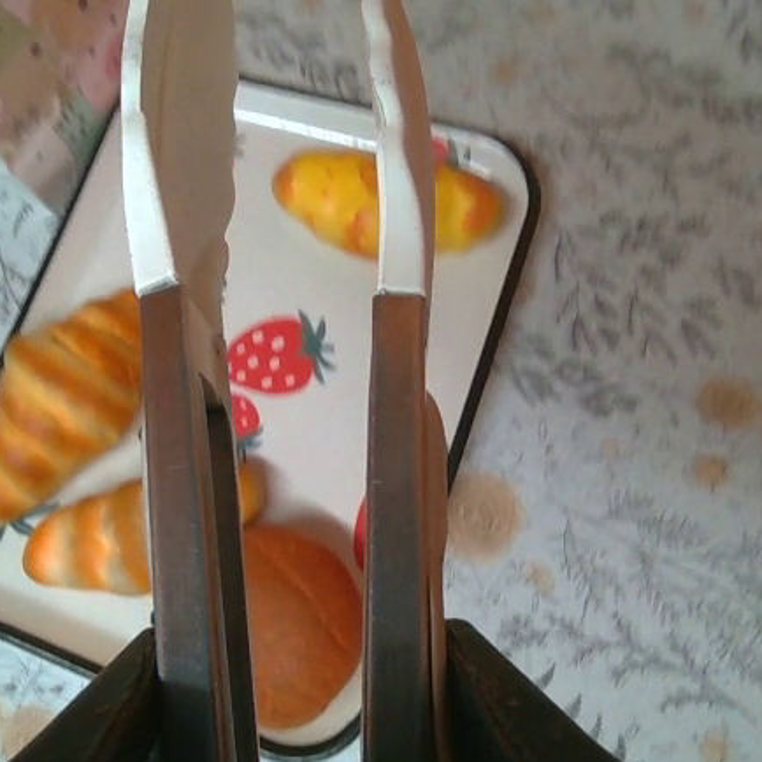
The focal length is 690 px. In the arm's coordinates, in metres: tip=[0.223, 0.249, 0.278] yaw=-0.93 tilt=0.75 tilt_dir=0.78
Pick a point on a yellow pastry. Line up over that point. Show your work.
Yellow pastry: pixel (462, 202)
Spot straight below the gripper: (372, 627)
Gap right in the picture ~ 0.059 m
Gap up in the picture ~ 0.214 m
Picture right, in the arm's axes = (cos(yaw), sin(yaw)) = (cos(-0.93), sin(-0.93)) = (0.598, -0.802)
Picture up, in the arm's axes = (-sin(yaw), cos(yaw)) = (0.802, 0.598)
Move = gap right * picture right + gap up * picture up = 0.059 * (0.598, -0.802) + 0.214 * (0.802, 0.598) = (0.207, 0.081) m
Target = tip + move = (0.223, 0.249) + (0.207, 0.081) = (0.430, 0.330) m
Distance to move = sqrt(0.207**2 + 0.081**2) = 0.222 m
Already lined up (within 0.02 m)? 0.222 >= 0.02, so no
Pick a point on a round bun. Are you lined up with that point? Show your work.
Round bun: pixel (306, 615)
Spot straight below the gripper: (372, 627)
Gap right in the picture ~ -0.027 m
Gap up in the picture ~ 0.007 m
Picture right, in the arm's axes = (cos(yaw), sin(yaw)) = (cos(-0.93), sin(-0.93)) = (0.598, -0.802)
Picture up, in the arm's axes = (-sin(yaw), cos(yaw)) = (0.802, 0.598)
Move = gap right * picture right + gap up * picture up = -0.027 * (0.598, -0.802) + 0.007 * (0.802, 0.598) = (-0.011, 0.026) m
Target = tip + move = (0.223, 0.249) + (-0.011, 0.026) = (0.212, 0.275) m
Distance to move = sqrt((-0.011)**2 + 0.026**2) = 0.028 m
Lined up (within 0.02 m)? 0.028 >= 0.02, so no
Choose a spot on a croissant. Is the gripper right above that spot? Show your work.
Croissant: pixel (58, 411)
Spot straight below the gripper: (372, 627)
Gap right in the picture ~ -0.154 m
Gap up in the picture ~ 0.110 m
Picture right, in the arm's axes = (cos(yaw), sin(yaw)) = (cos(-0.93), sin(-0.93)) = (0.598, -0.802)
Picture up, in the arm's axes = (-sin(yaw), cos(yaw)) = (0.802, 0.598)
Move = gap right * picture right + gap up * picture up = -0.154 * (0.598, -0.802) + 0.110 * (0.802, 0.598) = (-0.004, 0.189) m
Target = tip + move = (0.223, 0.249) + (-0.004, 0.189) = (0.219, 0.438) m
Distance to move = sqrt((-0.004)**2 + 0.189**2) = 0.189 m
Lined up (within 0.02 m)? 0.189 >= 0.02, so no
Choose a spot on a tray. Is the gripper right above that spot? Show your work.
Tray: pixel (306, 280)
Spot straight below the gripper: (372, 627)
Gap right in the picture ~ -0.029 m
Gap up in the picture ~ 0.194 m
Picture right, in the arm's axes = (cos(yaw), sin(yaw)) = (cos(-0.93), sin(-0.93)) = (0.598, -0.802)
Picture up, in the arm's axes = (-sin(yaw), cos(yaw)) = (0.802, 0.598)
Move = gap right * picture right + gap up * picture up = -0.029 * (0.598, -0.802) + 0.194 * (0.802, 0.598) = (0.138, 0.139) m
Target = tip + move = (0.223, 0.249) + (0.138, 0.139) = (0.361, 0.388) m
Distance to move = sqrt(0.138**2 + 0.139**2) = 0.196 m
Lined up (within 0.02 m)? 0.196 >= 0.02, so no
